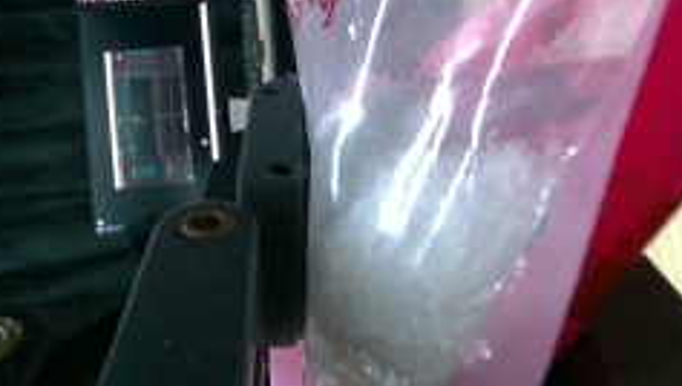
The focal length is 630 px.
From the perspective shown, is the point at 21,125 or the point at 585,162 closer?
the point at 585,162

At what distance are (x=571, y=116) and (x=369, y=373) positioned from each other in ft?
0.132

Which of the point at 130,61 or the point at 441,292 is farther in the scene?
the point at 130,61

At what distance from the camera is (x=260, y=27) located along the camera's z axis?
52.27 inches

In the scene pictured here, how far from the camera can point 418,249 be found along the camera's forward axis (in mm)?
76

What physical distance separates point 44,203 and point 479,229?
6.425 feet

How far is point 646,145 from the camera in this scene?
0.060m

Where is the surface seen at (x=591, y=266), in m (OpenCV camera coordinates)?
(0.024, 0.007, 0.063)

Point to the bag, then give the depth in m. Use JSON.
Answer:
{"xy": [482, 145], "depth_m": 0.072}

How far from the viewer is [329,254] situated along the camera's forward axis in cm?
8.6

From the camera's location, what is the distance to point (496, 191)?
0.227 ft

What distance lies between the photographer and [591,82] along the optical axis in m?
0.063

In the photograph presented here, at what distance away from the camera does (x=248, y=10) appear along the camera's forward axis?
1.482 meters

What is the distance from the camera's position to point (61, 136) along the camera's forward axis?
1797mm

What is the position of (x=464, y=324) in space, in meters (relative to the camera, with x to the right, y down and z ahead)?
(0.013, 0.014, 0.070)

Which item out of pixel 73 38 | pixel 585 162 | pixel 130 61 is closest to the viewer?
pixel 585 162

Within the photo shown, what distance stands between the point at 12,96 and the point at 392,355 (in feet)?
6.448

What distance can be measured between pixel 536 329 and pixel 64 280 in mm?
1985
